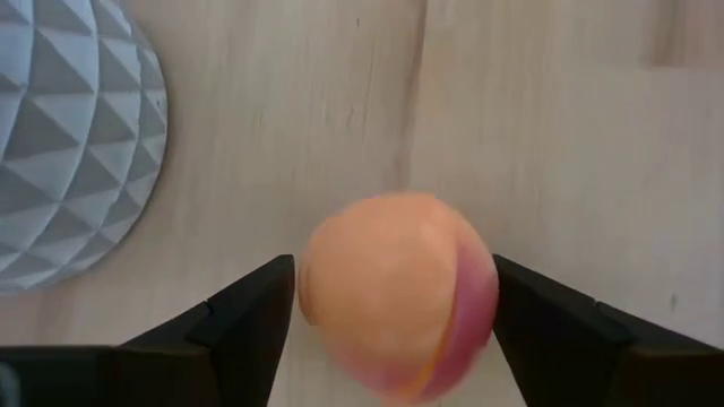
### Could you estimate how far point <641, 232> is from the camera? Tell me briefly.
The scene depth at point <641, 232> is 11.0 centimetres.

### For this photo, is point <423, 188> or point <180, 88> closer to the camera? Use a full sentence.
Weighing point <423, 188> against point <180, 88> for camera distance, the nearer is point <423, 188>.

### How far back from the lens is point <662, 277>? Tell me briefly.
Point <662, 277> appears at a camera distance of 10.8 centimetres.

### What distance is point <420, 179> from the camera at? Tell me briefly.
Point <420, 179> sits 12.3 centimetres from the camera.

### How much distance lies between point <420, 179> and point <423, 188>, point to point? Tell me briefly.
As the crow flies, point <420, 179> to point <423, 188> is 0.3 centimetres.

### Is point <187, 87> less than 20 centimetres away from where the picture was taken? True or false?
True

